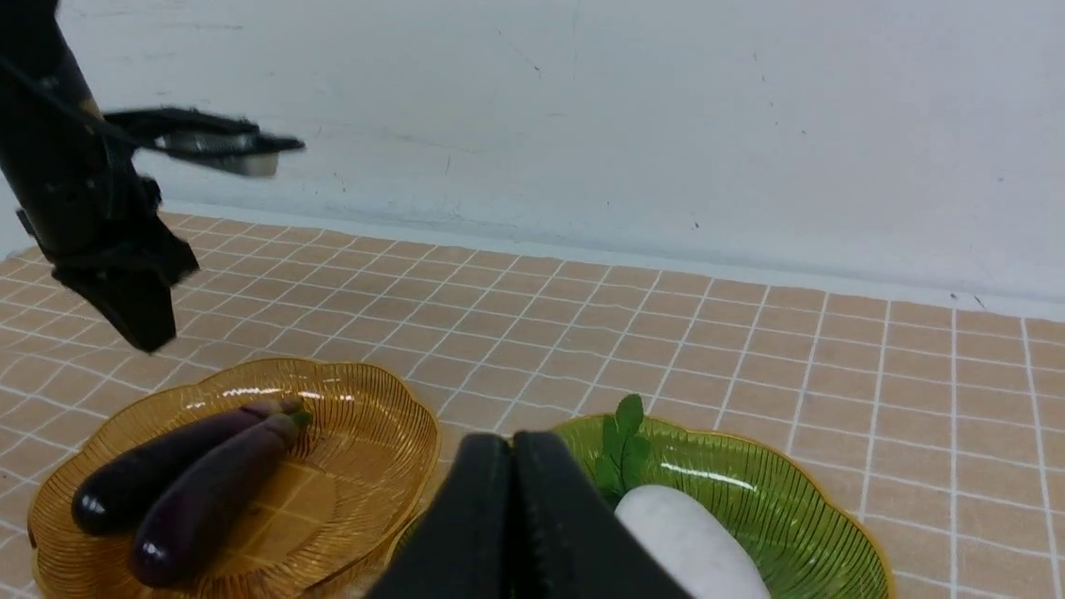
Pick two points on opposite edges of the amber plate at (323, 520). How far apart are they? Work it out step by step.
True size ≈ 24.5 cm
Opposite edges: (47, 478), (428, 478)
Size in the image = 428 - 47 = 381 px
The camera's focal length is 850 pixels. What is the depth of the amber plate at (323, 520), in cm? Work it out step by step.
Distance = focal length * true size / size in the image = 850 * 24.5 / 381 = 54.7 cm
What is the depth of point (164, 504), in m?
0.49
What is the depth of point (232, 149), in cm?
45.5
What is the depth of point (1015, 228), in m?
0.68
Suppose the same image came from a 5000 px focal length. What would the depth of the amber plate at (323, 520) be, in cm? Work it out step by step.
Distance = focal length * true size / size in the image = 5000 * 24.5 / 381 = 321.5 cm
